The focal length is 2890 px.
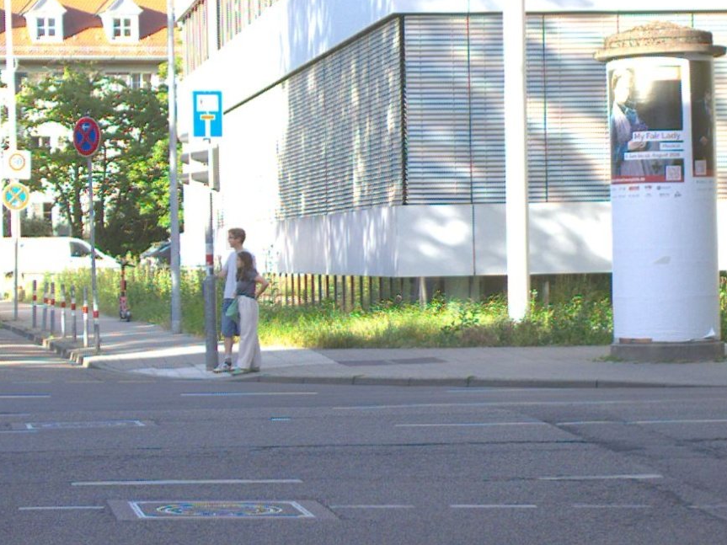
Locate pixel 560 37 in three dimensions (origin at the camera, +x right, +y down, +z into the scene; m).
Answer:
(3.22, -3.82, 47.37)

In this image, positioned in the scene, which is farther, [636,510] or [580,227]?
[580,227]

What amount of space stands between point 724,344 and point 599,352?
8.06 ft

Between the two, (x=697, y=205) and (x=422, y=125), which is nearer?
(x=697, y=205)

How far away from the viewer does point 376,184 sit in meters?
54.0

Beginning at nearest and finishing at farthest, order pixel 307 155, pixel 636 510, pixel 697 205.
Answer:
pixel 636 510 → pixel 697 205 → pixel 307 155

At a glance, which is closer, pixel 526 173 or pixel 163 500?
pixel 163 500

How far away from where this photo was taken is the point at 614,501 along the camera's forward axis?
1740 cm

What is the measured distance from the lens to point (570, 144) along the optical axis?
47409mm

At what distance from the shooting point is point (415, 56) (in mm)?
48203

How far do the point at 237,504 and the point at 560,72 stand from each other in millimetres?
31008

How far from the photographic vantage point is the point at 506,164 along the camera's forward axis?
155 ft

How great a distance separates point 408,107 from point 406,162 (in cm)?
100

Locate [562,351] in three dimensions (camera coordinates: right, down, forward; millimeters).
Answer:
(2648, 1049, 38483)

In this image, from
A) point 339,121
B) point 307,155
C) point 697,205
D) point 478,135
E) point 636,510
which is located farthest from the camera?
point 307,155

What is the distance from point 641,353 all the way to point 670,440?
14346mm

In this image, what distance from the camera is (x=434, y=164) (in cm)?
4705

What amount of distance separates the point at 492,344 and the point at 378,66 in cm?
1385

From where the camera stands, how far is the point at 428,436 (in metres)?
22.8

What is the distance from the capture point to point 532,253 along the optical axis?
47.2 metres

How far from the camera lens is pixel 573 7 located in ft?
155

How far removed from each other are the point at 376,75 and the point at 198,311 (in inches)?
246

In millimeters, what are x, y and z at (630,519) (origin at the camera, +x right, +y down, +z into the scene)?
(1517, 1394, 16448)
